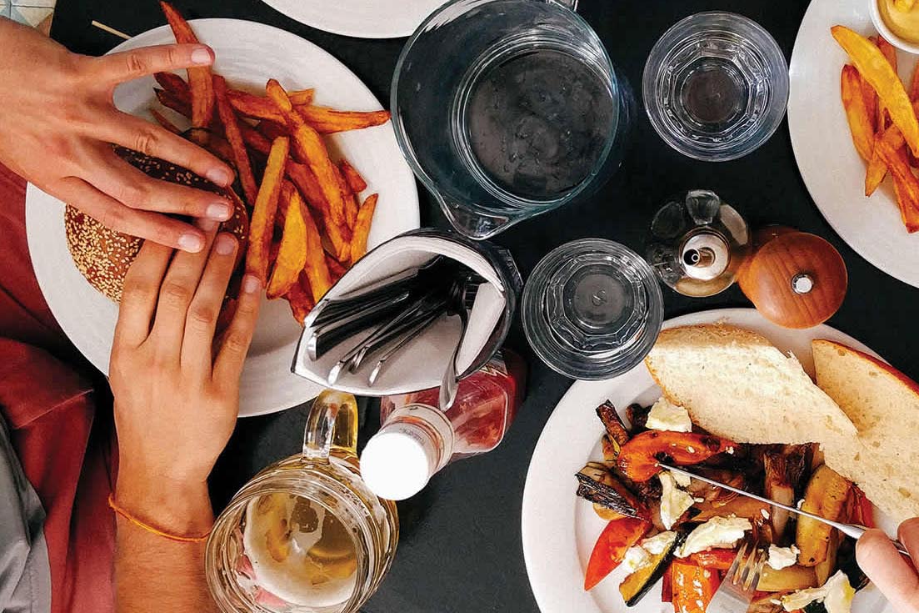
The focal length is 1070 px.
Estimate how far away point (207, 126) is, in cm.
66.3
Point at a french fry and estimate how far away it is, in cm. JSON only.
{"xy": [309, 114], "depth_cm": 65.9}
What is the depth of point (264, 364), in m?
0.699
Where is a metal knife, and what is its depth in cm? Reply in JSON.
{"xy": [789, 508], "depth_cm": 67.9}
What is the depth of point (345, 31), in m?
0.675
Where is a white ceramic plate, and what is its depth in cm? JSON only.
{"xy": [242, 72], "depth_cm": 67.1}
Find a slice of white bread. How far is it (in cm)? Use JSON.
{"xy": [744, 386], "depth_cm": 68.5}
